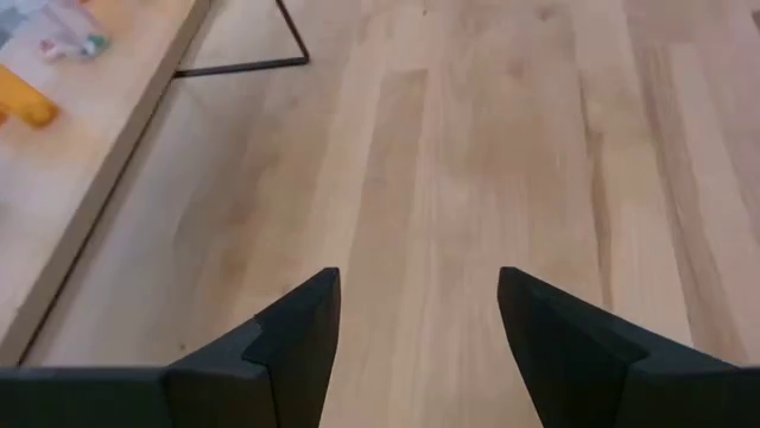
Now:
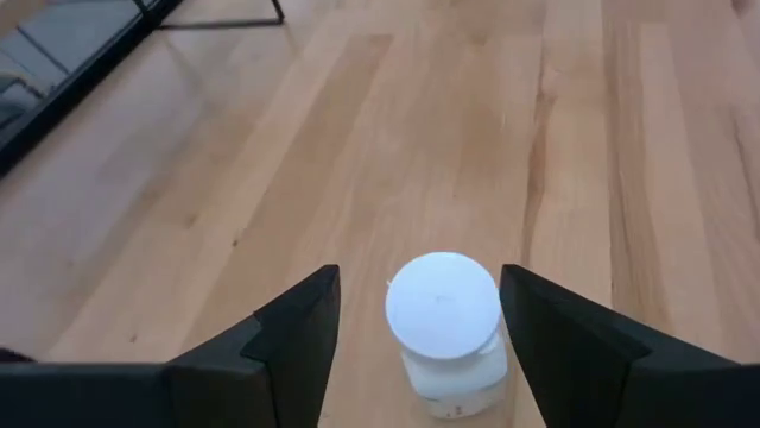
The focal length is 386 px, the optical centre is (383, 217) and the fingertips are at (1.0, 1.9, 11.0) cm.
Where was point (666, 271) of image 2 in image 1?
[735, 308]
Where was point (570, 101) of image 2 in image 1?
[618, 135]
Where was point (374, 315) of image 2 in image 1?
[485, 367]
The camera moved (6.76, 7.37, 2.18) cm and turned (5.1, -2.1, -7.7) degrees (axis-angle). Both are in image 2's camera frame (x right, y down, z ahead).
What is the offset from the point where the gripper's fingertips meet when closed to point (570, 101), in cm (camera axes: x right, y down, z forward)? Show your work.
Match in image 1: (618, 135)
Lens distortion: small
With the camera's turn undone = (618, 135) rotated by (-5.1, 2.1, 7.7) degrees = (642, 202)
Shift in y = 202 − 101 = 101 px
Pixels from centre = 202 − 217 = -15 px
Depth = (focal length × move down − pixels from centre × move ahead) ÷ shift = (386 × 7.37 − (-15) × 2.18) ÷ 101 = (2844.82 − (-32.7)) ÷ 101 = 2877.52 ÷ 101 = 28.5 cm
Right of the camera ≈ 13.9 cm
Down from the camera ≈ -8.6 cm
Offset = (right, down, depth) − fingertips = (13.9, -8.6, 28.5) − (1.0, 1.9, 11.0) = (12.9, -10.5, 17.5) cm
If I closed now, would that point be between the fingertips? no
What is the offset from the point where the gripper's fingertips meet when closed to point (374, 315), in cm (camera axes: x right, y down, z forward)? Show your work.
Match in image 1: (485, 367)
Lens distortion: small
With the camera's turn undone = (485, 367) rotated by (-5.1, 2.1, 7.7) degrees = (480, 424)
Shift in y = 424 − 315 = 109 px
Pixels from centre = 424 − 217 = 207 px
Depth = (focal length × move down − pixels from centre × move ahead) ÷ shift = (386 × 7.37 − 207 × 2.18) ÷ 109 = (2844.82 − 451.26) ÷ 109 = 2393.56 ÷ 109 = 22.0 cm
Right of the camera = (x − centre x) × depth ÷ focal length = (374 − 383) × 22.0 ÷ 386 = -0.5 cm
Down from the camera = (y − centre y) × depth ÷ focal length = (315 − 217) × 22.0 ÷ 386 = 5.6 cm
Offset = (right, down, depth) − fingertips = (-0.5, 5.6, 22.0) − (1.0, 1.9, 11.0) = (-1.5, 3.7, 11.0) cm
If I closed now, would that point be between the fingertips? no
